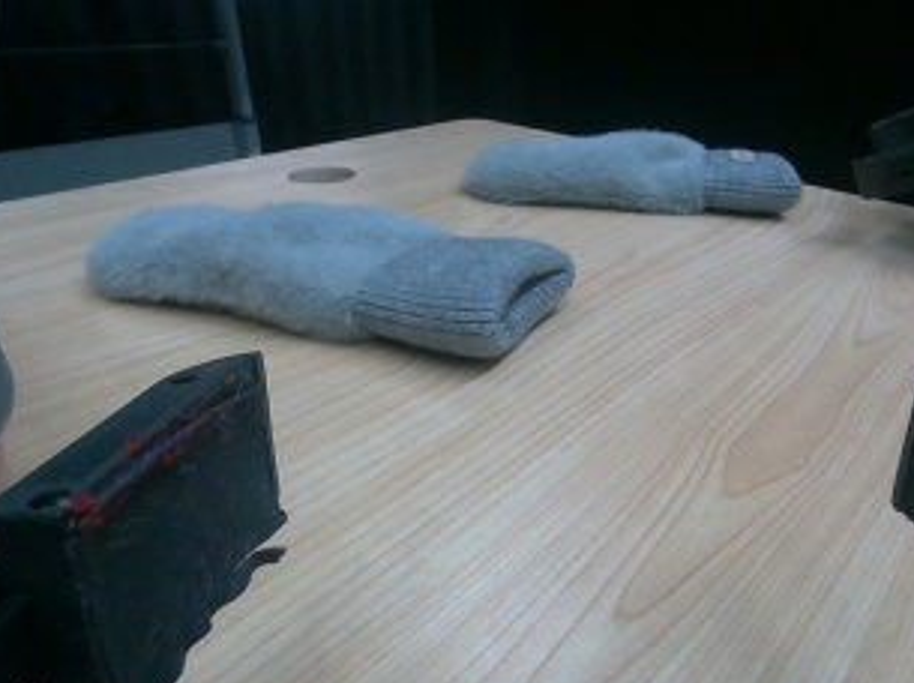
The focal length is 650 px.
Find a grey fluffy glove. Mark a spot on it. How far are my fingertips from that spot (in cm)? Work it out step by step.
Where the fingertips would meet: at (580, 403), depth ≈ 11.4 cm
Grey fluffy glove: at (340, 274), depth ≈ 26.8 cm
Forward = object depth - fingertip depth = 26.8 - 11.4 = 15.4 cm
Right of the fingertips ≈ -8.6 cm
Down from the fingertips ≈ -4.3 cm
Total distance = √(forward² + right² + down²) = √(15.4² + (-8.6)² + (-4.3)²) = 18.2 cm
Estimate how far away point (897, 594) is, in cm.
16.5
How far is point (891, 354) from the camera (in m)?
0.275
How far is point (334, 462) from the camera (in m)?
0.204
